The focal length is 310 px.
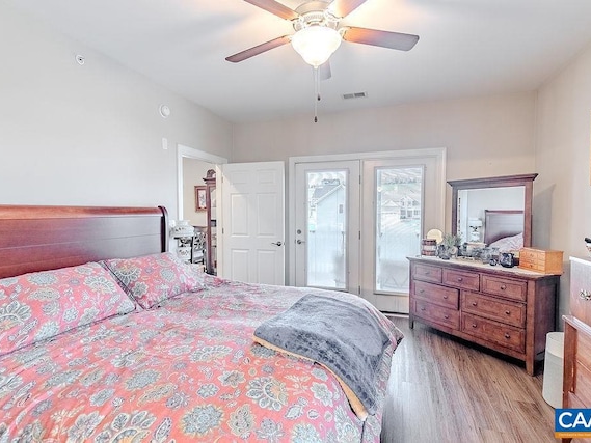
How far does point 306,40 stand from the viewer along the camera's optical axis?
1720mm

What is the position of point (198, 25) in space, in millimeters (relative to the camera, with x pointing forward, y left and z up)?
(2134, 659, 1338)

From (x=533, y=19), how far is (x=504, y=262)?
1.88 meters

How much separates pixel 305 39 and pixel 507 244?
270cm

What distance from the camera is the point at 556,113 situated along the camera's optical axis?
114 inches

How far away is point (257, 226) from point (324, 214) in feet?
3.00

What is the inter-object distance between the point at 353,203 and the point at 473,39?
2117 mm

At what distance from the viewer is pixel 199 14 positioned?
2009 mm

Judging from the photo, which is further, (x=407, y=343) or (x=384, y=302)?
(x=384, y=302)

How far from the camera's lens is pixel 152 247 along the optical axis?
9.42 ft

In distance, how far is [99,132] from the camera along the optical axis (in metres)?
2.51

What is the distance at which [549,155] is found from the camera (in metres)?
3.00

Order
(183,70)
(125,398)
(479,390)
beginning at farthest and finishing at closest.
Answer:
(183,70) → (479,390) → (125,398)

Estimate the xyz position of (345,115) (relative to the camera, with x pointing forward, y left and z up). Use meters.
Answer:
(4.03, -0.64, 1.36)

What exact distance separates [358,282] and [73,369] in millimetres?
3300

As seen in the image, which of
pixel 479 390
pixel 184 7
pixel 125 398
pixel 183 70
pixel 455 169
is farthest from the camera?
pixel 455 169

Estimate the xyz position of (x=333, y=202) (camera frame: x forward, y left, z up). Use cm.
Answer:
(413, -50, 25)

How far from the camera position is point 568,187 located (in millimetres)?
2657

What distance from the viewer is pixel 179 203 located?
11.3 feet

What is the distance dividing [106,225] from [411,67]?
9.48 ft

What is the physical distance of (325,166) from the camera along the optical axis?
4123mm

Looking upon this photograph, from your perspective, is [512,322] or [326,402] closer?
[326,402]
